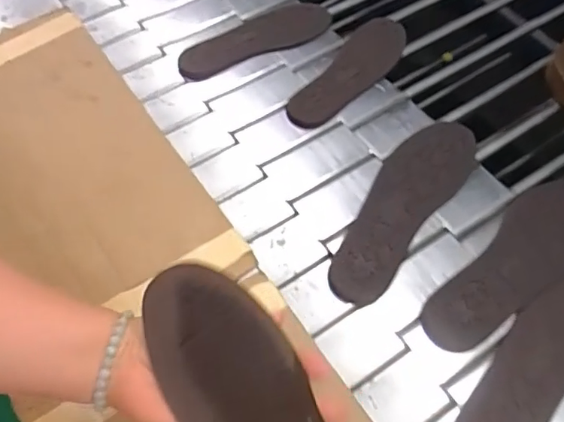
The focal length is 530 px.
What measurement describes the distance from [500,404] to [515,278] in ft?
0.446

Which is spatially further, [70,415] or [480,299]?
[480,299]

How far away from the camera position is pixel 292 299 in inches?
22.02

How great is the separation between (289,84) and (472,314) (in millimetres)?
377

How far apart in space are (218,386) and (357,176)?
345 mm

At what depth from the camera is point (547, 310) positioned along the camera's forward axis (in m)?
0.538

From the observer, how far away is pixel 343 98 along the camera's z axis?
2.297 feet

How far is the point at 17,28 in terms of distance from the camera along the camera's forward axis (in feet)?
2.332

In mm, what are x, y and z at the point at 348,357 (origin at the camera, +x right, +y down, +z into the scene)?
(66, 146, 529)

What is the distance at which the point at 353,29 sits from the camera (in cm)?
76.2

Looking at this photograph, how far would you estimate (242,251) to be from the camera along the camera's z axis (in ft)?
1.763

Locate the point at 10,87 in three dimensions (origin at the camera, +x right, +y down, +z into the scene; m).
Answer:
(-0.333, -0.151, 0.653)

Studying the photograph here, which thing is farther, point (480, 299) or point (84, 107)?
point (84, 107)

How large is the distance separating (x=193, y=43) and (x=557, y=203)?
1.718 ft

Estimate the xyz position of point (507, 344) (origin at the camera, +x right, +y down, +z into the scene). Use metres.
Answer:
(0.225, 0.133, 0.530)

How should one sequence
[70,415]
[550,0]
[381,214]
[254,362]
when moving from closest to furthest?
[254,362], [70,415], [381,214], [550,0]

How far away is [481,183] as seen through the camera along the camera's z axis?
24.79 inches

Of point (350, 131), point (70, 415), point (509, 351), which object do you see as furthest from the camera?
point (350, 131)

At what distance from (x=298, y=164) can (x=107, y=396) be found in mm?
370

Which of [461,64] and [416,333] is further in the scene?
[461,64]

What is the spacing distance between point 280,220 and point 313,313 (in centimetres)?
11.6

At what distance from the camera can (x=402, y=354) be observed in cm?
52.9

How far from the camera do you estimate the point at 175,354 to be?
0.358m
